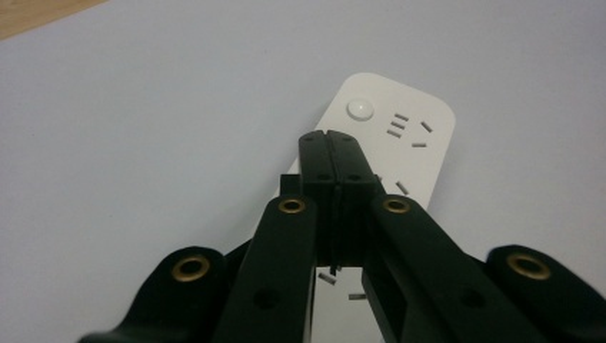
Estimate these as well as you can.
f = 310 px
> With the spot at pixel column 350, row 230 as zero, what's the depth of the spot at pixel column 85, row 36?
(a) 13 inches
(b) 3 inches
(c) 26 inches
(d) 6 inches
(d)
> Please tell me the depth of the round button at column 360, row 109 as seen from the camera.
(a) 28 inches
(b) 14 inches
(c) 7 inches
(c)
> Tell me which of the spot at pixel column 528, row 92 and the spot at pixel column 412, row 189 is more distant from the lens.
(a) the spot at pixel column 528, row 92
(b) the spot at pixel column 412, row 189
(a)
> camera to the spot at pixel column 73, row 15 distance pls
(a) 16 inches
(b) 27 inches
(c) 10 inches
(d) 6 inches
(c)
> depth of the spot at pixel column 165, row 180
(a) 7 inches
(b) 4 inches
(a)
> How far back from the lens is the spot at pixel column 62, row 266?
(a) 3 inches
(b) 6 inches
(c) 11 inches
(b)
